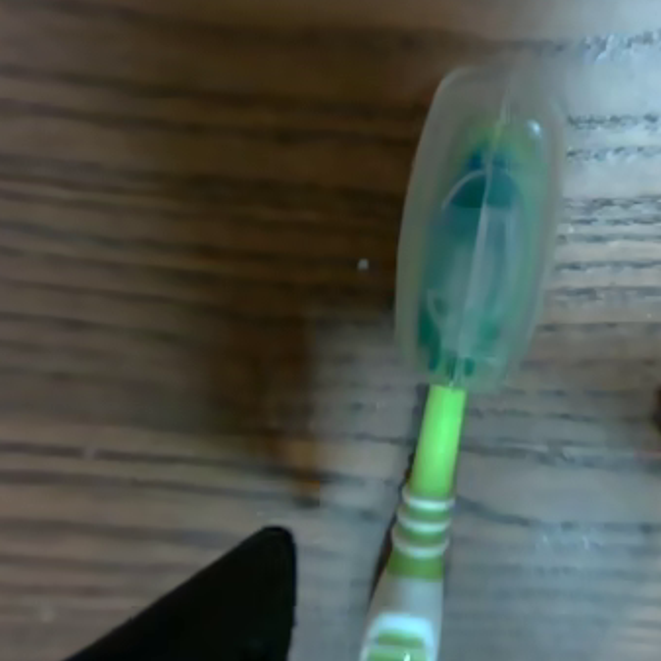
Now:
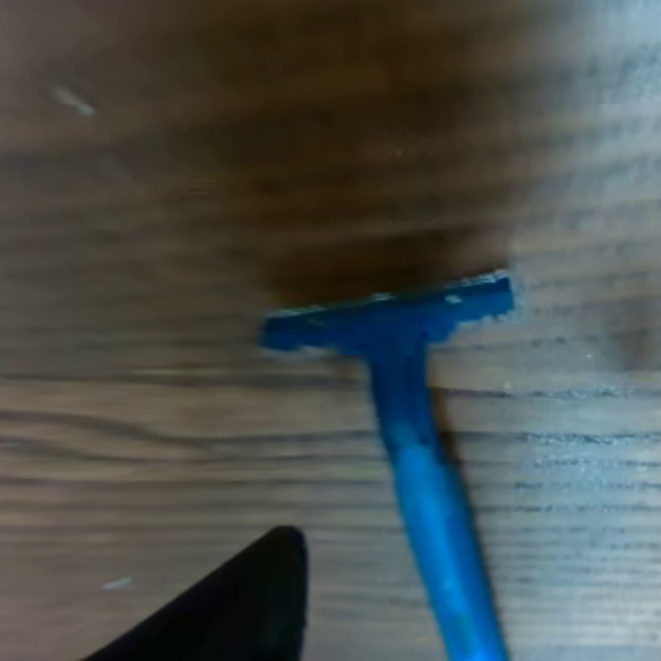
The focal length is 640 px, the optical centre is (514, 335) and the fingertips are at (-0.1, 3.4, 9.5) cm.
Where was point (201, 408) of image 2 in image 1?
[563, 489]
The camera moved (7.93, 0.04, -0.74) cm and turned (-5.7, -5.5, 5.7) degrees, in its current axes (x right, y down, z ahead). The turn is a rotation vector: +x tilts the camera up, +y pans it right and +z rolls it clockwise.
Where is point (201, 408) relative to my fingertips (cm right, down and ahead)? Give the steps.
Same point in image 1: (563, 489)
Lens distortion: small
Without the rotation = (563, 489) rotated by (5.7, 5.5, -5.7) degrees = (636, 416)
Parallax in x = 636 - 201 = 435 px
Pixels from centre = 636 - 514 = 122 px
Depth = (focal length * move right - pixels from centre * move ahead) / parallax = (640 * 7.93 - 122 * (-0.74)) / 435 = (5075.2 - (-90.28)) / 435 = 5165.48 / 435 = 11.9 cm
Right of the camera = (x - centre x) * depth / focal length = (201 - 514) * 11.9 / 640 = -5.8 cm
Down from the camera = (y - centre y) * depth / focal length = (408 - 335) * 11.9 / 640 = 1.4 cm
From the fingertips = (right, down, depth) - fingertips = (-5.8, 1.4, 11.9) - (-0.1, 3.4, 9.5) = (-5.7, -2.0, 2.4) cm
Between the fingers? no
